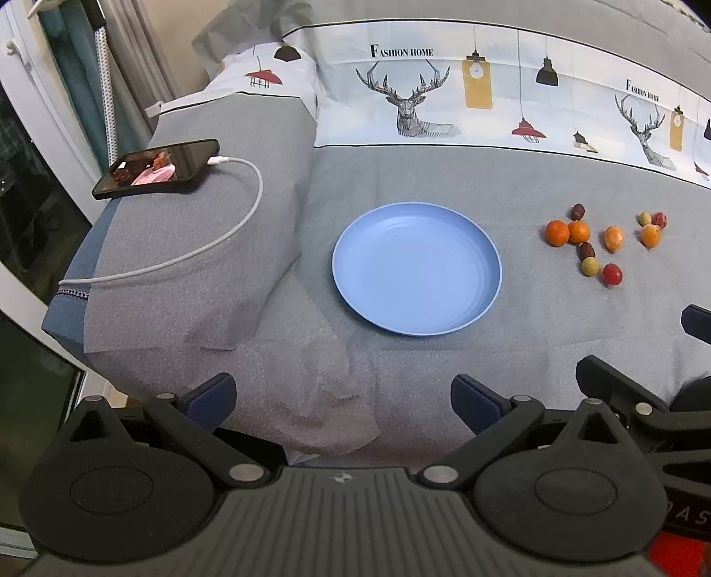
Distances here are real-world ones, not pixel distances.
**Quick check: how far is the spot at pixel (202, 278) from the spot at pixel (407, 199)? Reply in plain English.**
Best guess: 321 millimeters.

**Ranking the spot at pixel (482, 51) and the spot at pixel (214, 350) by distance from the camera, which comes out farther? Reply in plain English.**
The spot at pixel (482, 51) is farther.

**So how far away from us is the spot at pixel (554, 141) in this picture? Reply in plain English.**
About 520 millimeters from the camera.

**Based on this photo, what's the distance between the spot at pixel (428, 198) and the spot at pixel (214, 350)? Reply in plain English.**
It comes to 364 millimeters.

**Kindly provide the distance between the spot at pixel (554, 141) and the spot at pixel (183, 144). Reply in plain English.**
Looks like 657 millimeters.

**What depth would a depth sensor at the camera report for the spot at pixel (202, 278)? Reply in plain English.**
Depth: 250 millimeters.

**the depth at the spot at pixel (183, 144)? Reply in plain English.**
Around 311 millimeters.

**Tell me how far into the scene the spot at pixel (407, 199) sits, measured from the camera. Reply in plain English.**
Approximately 462 millimeters.

